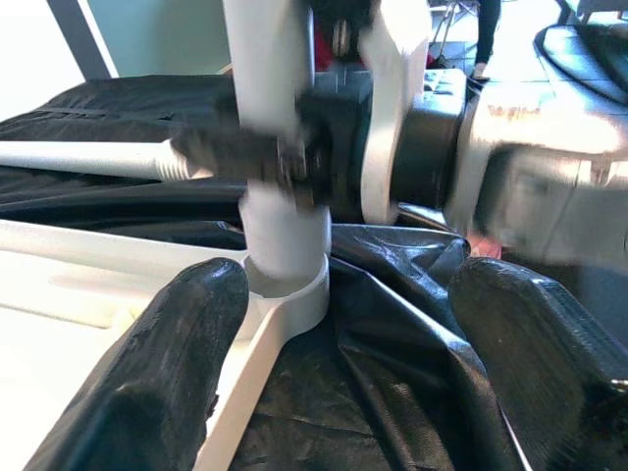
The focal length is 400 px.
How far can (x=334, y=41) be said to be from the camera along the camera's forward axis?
138 mm

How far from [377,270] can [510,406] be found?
0.687 ft

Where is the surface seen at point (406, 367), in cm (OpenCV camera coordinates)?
(4.9, 7.2, 22.0)

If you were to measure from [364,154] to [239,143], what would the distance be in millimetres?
54

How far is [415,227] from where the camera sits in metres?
0.332

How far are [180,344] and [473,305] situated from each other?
6.4 cm

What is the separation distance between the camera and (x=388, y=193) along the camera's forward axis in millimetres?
145

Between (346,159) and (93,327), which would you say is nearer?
(346,159)

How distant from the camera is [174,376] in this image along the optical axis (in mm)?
63

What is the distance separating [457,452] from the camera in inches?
7.44

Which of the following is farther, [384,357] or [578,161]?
[384,357]

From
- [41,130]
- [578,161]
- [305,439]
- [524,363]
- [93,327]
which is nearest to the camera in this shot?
[524,363]

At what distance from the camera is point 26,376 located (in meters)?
0.249

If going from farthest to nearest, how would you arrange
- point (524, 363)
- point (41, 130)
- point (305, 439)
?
point (41, 130) > point (305, 439) > point (524, 363)

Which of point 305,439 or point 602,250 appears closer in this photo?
point 602,250

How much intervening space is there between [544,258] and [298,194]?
0.312ft

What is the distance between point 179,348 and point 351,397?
0.174m

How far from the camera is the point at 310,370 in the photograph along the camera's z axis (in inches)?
9.32

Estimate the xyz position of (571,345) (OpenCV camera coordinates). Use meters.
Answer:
(0.040, 0.017, 0.063)

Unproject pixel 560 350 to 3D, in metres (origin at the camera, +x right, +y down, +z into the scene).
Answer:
(0.039, 0.018, 0.064)

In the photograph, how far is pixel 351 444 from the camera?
0.201 meters

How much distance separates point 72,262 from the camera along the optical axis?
30.2 cm

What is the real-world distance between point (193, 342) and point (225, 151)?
0.370 ft
